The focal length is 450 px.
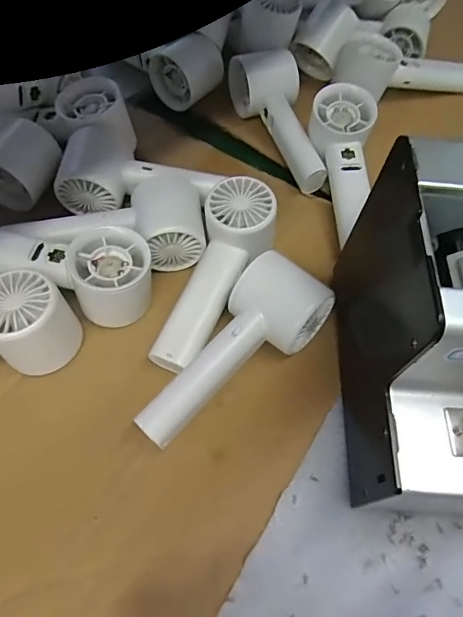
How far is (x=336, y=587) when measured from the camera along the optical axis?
10.41 inches

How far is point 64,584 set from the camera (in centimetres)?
26.0

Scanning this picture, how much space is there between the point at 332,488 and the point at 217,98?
0.398m

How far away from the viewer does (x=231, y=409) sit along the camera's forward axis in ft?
1.018

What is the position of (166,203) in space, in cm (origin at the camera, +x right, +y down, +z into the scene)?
(-5.2, -8.3, 35.7)

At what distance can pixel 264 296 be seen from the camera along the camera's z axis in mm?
310

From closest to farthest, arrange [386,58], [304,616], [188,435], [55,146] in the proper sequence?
1. [304,616]
2. [188,435]
3. [55,146]
4. [386,58]

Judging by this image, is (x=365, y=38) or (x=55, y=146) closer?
(x=55, y=146)

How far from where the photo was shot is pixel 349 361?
32.9cm

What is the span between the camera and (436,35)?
0.692 metres

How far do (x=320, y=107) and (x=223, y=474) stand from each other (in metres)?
0.324

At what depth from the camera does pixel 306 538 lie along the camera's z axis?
0.908 feet

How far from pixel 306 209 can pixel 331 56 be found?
18.0cm

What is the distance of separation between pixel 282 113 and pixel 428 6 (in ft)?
1.010

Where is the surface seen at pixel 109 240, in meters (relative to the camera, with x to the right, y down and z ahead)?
(-0.090, -0.050, 0.331)

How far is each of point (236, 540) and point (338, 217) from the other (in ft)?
0.865

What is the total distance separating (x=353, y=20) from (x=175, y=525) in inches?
19.56

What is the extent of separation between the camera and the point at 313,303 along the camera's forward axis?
1.004 feet

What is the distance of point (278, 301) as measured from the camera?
0.307 meters

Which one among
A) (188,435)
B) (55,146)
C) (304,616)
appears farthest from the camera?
(55,146)

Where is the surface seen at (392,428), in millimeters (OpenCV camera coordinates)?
(84, 63, 236)

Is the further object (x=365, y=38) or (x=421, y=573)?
(x=365, y=38)

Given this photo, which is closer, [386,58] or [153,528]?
[153,528]
